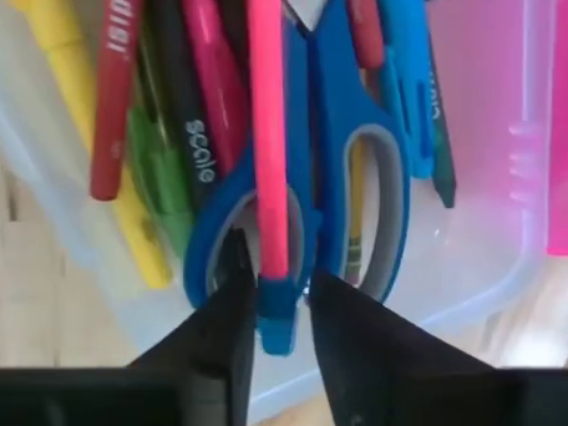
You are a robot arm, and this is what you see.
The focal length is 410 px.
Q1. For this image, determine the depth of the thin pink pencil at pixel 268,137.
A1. Roughly 9.1 cm

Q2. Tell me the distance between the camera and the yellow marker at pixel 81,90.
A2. Roughly 10.2 cm

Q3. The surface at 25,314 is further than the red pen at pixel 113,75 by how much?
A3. Roughly 3.5 cm

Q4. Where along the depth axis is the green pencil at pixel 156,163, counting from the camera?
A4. Roughly 11.3 cm

